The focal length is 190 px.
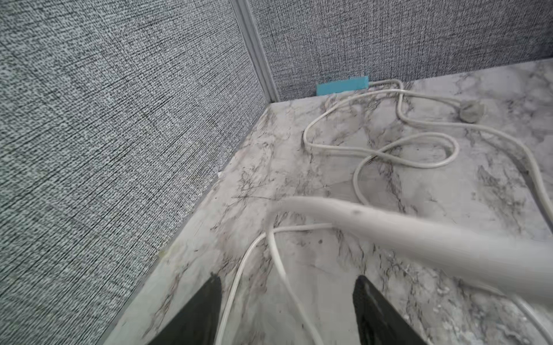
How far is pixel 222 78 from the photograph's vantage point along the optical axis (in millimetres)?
529

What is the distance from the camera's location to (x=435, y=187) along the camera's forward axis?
0.280m

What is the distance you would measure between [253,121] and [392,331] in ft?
2.071

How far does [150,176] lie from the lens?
374 mm

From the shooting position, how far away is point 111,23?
320 mm

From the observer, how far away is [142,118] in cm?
36.3

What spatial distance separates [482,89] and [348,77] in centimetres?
31.8

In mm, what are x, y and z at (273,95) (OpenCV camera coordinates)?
(-34, -274, 704)

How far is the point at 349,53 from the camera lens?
561 mm

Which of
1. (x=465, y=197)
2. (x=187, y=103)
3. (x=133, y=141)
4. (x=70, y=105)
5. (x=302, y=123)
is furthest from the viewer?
(x=302, y=123)

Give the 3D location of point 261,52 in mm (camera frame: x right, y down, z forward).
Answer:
(-69, -375, 627)

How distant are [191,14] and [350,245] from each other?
56.1 cm

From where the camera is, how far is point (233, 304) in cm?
25.5

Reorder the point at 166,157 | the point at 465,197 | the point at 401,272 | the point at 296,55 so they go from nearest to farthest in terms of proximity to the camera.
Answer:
the point at 401,272 → the point at 465,197 → the point at 166,157 → the point at 296,55

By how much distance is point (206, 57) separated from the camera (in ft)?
1.586

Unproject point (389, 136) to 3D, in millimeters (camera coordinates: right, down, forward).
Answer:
(209, -72, 377)

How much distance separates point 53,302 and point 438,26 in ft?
2.877

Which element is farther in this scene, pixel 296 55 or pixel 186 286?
pixel 296 55

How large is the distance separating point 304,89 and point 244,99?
0.213 metres

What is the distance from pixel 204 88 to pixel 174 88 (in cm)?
8.1

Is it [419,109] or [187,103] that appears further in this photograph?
[187,103]

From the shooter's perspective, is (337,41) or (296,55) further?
(296,55)

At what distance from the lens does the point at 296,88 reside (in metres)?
0.681
